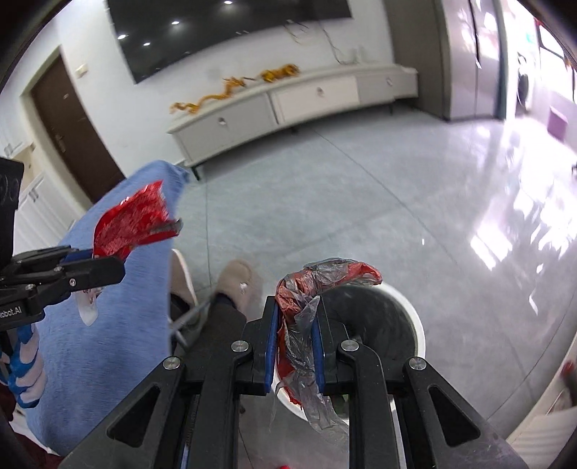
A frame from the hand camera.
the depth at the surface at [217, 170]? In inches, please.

52.4 inches

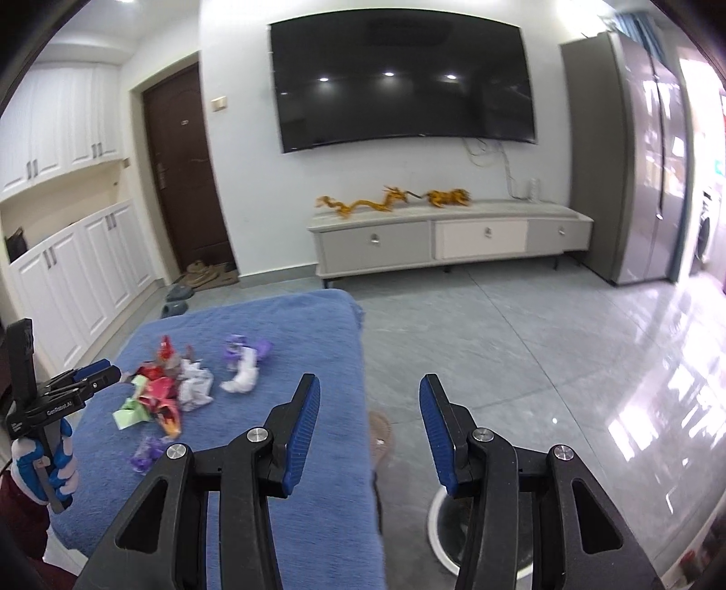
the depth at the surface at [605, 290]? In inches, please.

50.8 inches

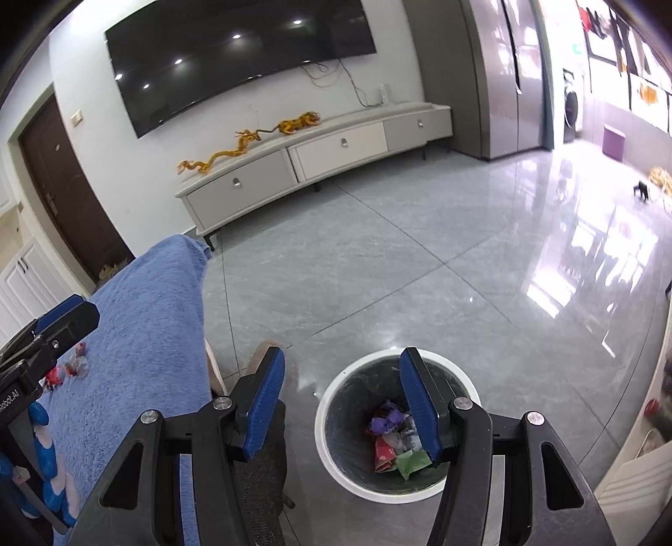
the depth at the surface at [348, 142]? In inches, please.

51.8 inches

